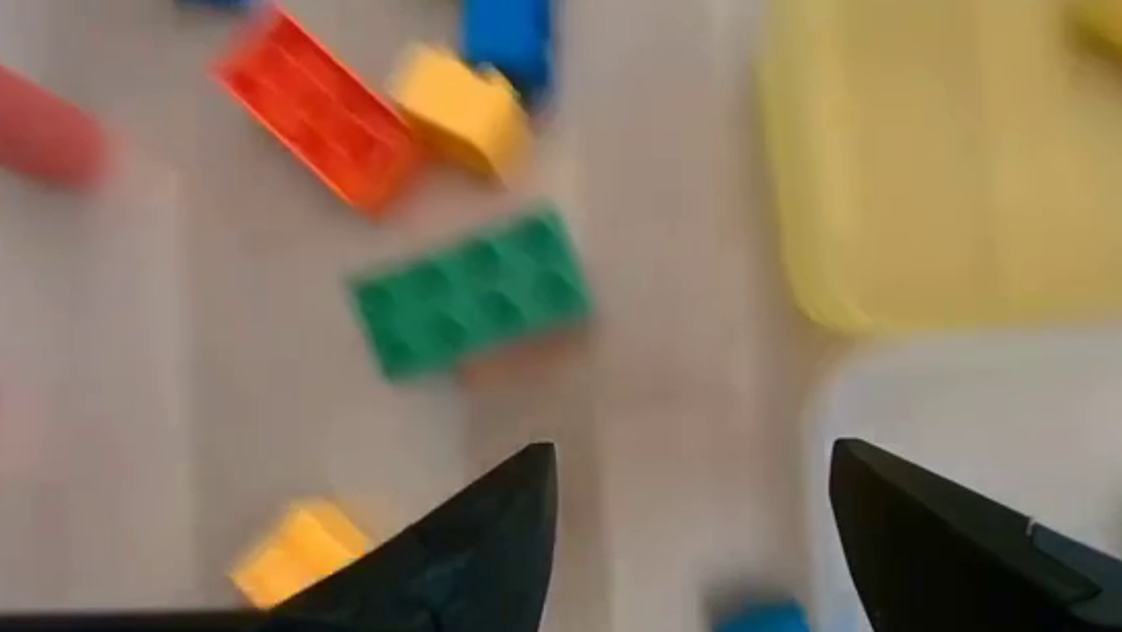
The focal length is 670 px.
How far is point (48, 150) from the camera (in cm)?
21.0
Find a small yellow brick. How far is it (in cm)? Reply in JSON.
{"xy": [460, 103], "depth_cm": 20.0}
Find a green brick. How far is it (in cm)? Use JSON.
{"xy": [493, 294], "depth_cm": 18.6}
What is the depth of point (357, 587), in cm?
6.1
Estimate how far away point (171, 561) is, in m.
0.23
